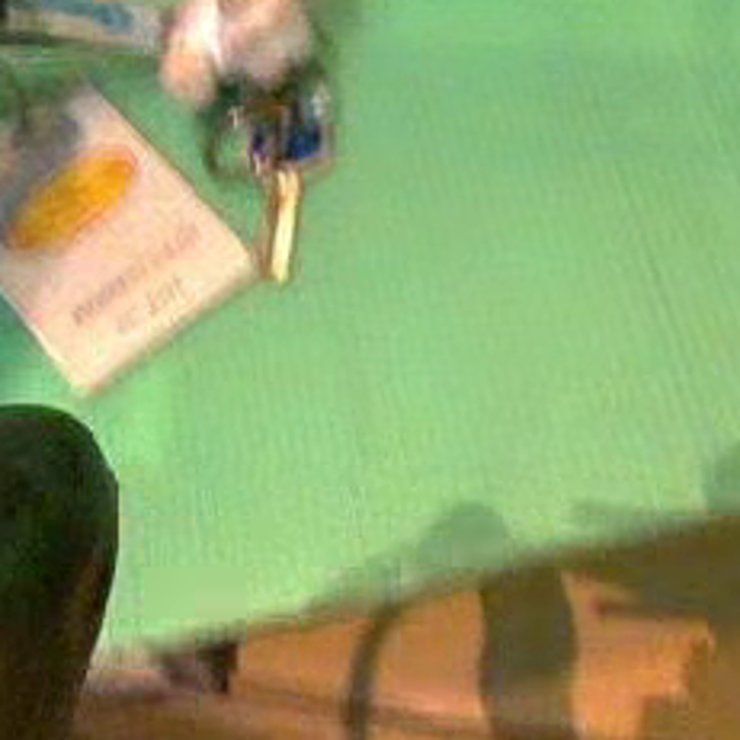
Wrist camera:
Query: How much jaw opening does the white card tag at pixel (91, 235) require?
Options: 5.0 centimetres | 2.3 centimetres
Result: 5.0 centimetres
Query: Need depth of the white card tag at pixel (91, 235) from the camera.
Options: 62.1 centimetres | 30.7 centimetres
Result: 30.7 centimetres
